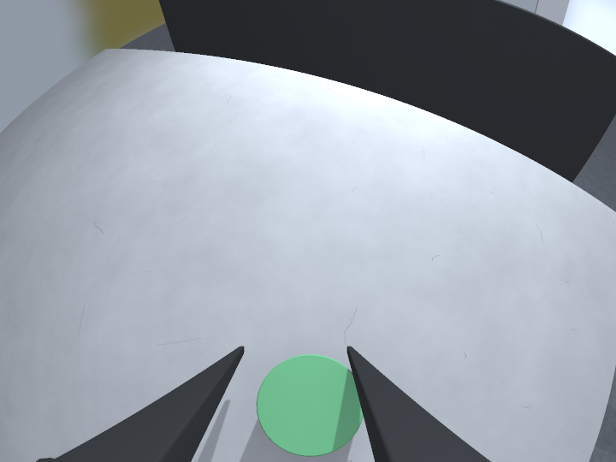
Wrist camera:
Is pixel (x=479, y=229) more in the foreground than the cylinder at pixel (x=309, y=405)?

no

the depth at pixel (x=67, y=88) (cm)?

about 48.8 centimeters

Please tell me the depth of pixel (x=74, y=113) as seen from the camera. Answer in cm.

about 39.4 centimeters

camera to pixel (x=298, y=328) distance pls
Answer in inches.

about 7.1 inches

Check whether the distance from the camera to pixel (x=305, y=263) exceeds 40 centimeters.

no

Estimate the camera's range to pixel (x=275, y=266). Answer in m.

about 0.205 meters

